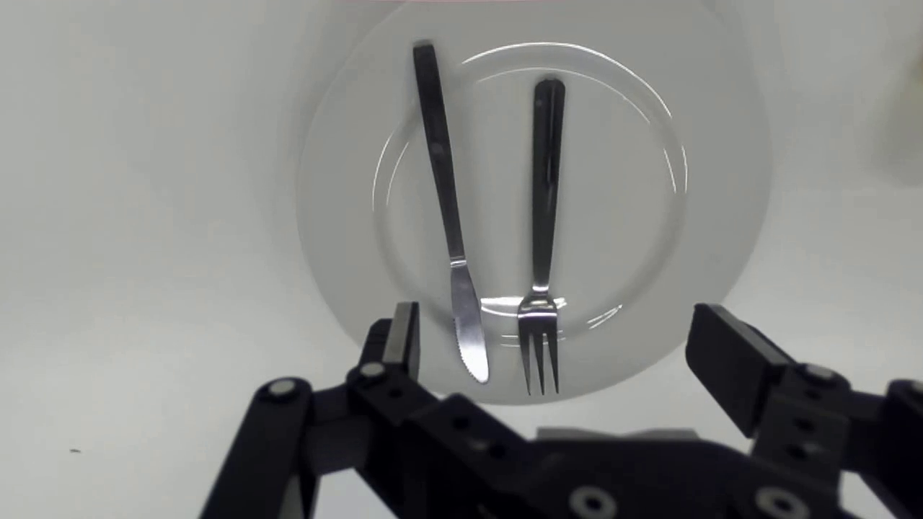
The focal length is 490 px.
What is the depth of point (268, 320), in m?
0.324
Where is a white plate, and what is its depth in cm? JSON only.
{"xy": [620, 223], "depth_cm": 29.7}
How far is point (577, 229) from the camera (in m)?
0.297
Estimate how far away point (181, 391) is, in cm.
34.7
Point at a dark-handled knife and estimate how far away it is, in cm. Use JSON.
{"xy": [438, 144], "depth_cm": 25.4}
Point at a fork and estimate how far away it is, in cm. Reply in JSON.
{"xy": [546, 158], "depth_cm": 27.4}
